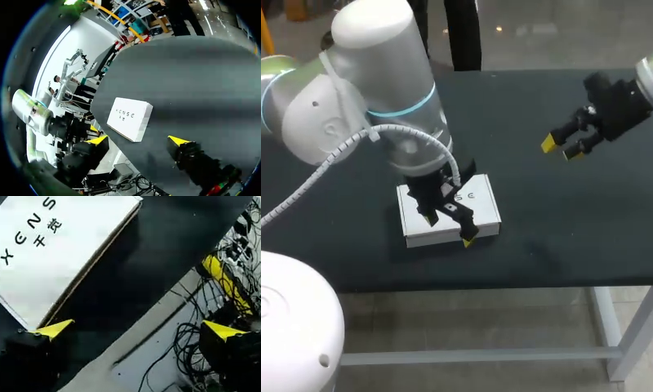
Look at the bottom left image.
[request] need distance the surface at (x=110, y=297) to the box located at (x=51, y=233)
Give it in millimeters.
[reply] ~104 mm
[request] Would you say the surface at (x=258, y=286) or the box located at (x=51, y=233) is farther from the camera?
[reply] the surface at (x=258, y=286)
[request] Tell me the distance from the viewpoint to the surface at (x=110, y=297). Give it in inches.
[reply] ~8.9 in
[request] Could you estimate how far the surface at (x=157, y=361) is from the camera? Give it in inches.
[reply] ~37.2 in
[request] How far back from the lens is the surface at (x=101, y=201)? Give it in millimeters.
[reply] ~173 mm
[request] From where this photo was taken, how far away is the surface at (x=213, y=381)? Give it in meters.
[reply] ~0.904 m
